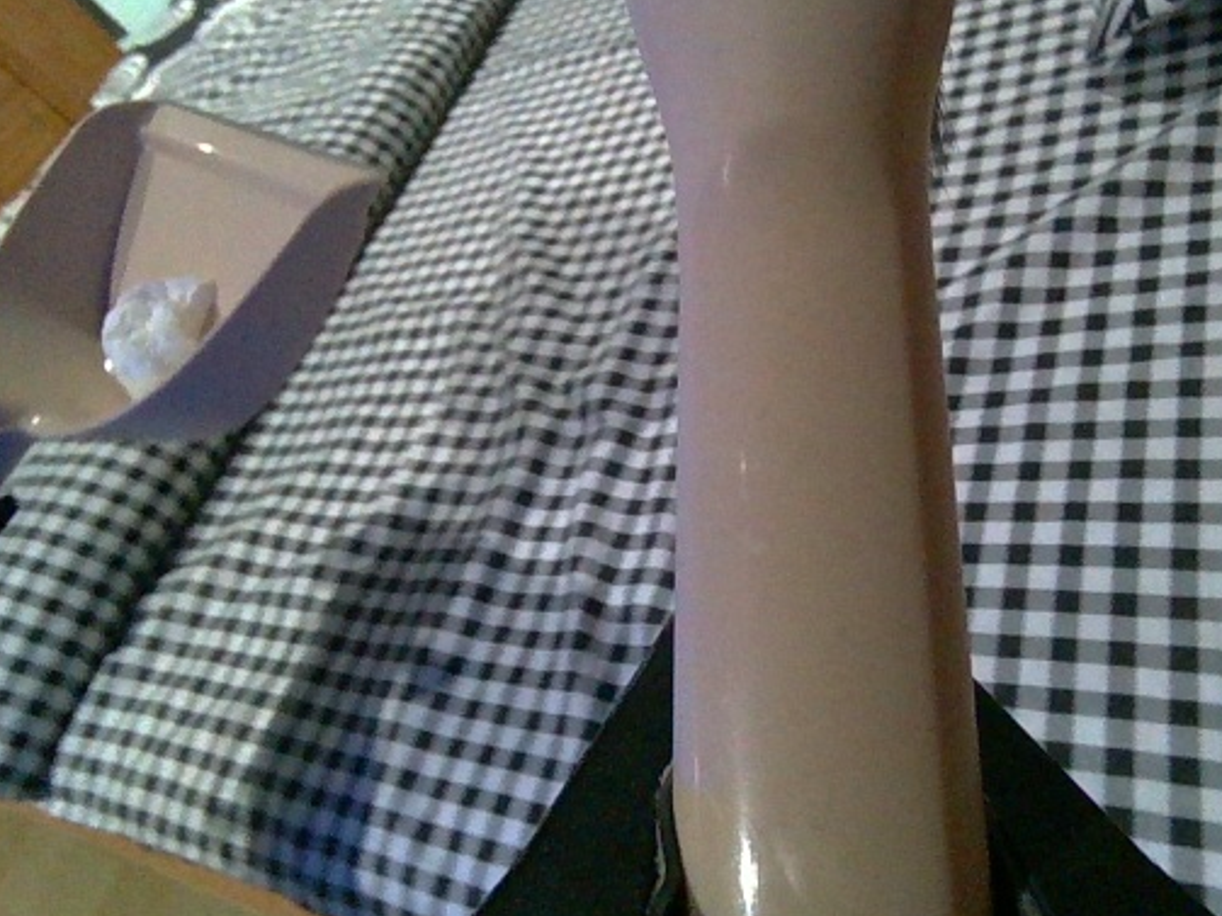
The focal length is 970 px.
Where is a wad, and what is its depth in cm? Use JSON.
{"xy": [159, 329], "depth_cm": 45.6}
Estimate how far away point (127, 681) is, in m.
0.634
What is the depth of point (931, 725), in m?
0.069
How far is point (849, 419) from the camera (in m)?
0.075
